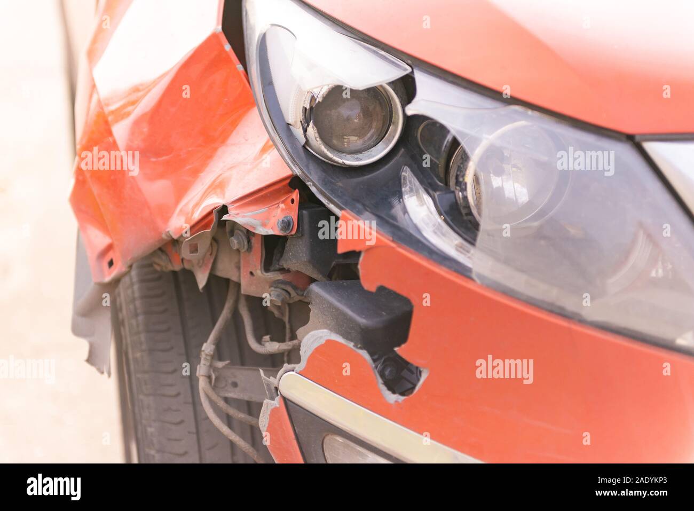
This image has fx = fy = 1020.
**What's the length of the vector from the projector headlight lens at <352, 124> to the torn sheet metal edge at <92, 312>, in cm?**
47.5

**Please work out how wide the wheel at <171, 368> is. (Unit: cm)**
23.1

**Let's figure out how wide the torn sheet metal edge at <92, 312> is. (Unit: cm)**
4.3

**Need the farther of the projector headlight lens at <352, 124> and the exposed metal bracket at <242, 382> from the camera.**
exposed metal bracket

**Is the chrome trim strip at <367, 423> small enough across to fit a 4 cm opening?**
yep

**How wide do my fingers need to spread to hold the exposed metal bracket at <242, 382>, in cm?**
3.2

